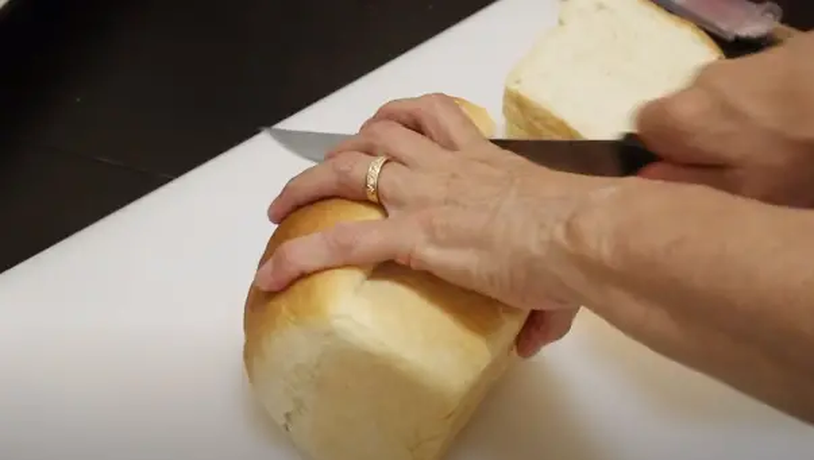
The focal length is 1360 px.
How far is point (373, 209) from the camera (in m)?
0.672
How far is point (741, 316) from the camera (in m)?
0.531
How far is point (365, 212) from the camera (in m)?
0.670
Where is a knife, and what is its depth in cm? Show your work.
Location: (531, 150)
Endpoints: (266, 131), (658, 158)
Apparent span = √((658 − 266)² + (158 − 131)²) = 393 px
Actual span ≈ 21.0 cm
Depth = focal length × actual span ÷ apparent span = 1360 × 21.0 ÷ 393 = 72.7 cm
